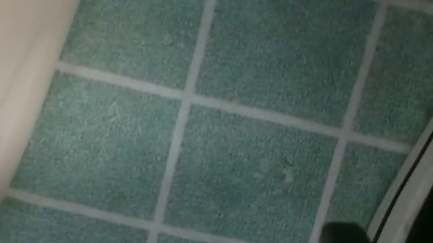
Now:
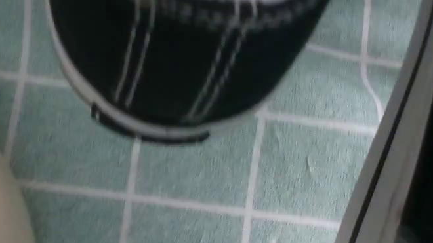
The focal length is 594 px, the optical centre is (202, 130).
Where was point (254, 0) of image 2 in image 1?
moved
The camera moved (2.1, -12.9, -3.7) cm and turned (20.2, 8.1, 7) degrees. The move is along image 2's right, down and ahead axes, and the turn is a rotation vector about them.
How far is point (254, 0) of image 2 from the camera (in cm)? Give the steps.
Match in image 1: it moved, so can't triangulate
Depth ≈ 9.0 cm
